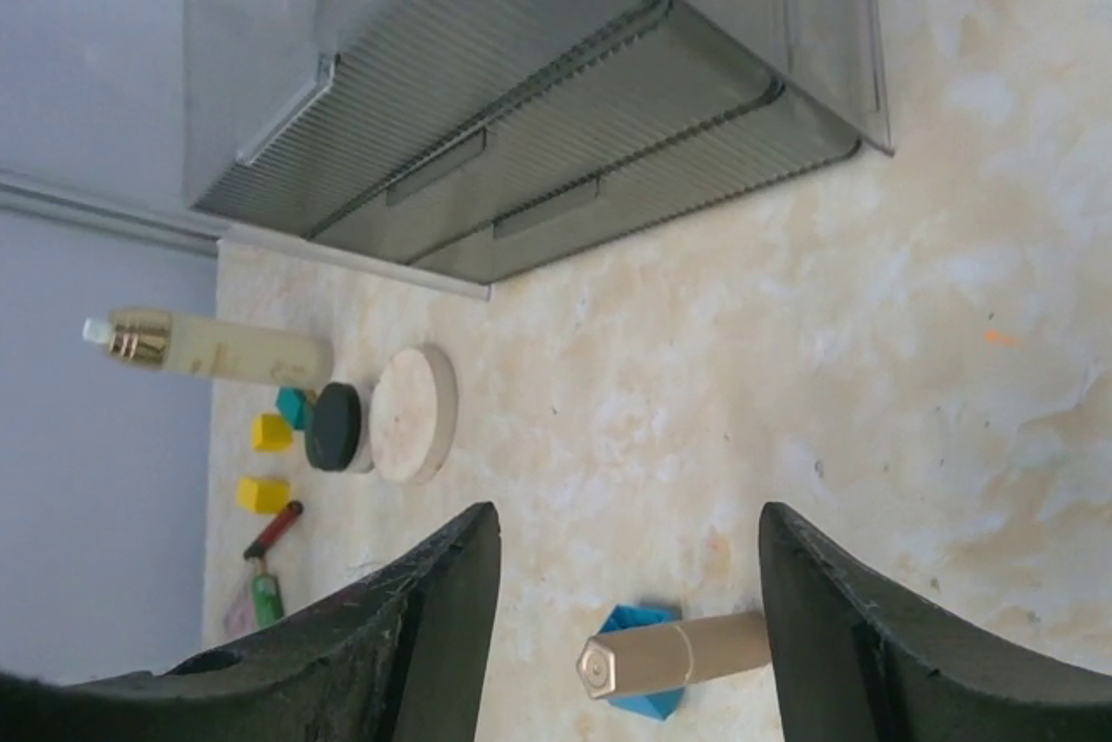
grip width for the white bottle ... 0.040m
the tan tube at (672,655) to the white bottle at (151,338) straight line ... 0.447m
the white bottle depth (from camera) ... 0.492m
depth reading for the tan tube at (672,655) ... 0.234m
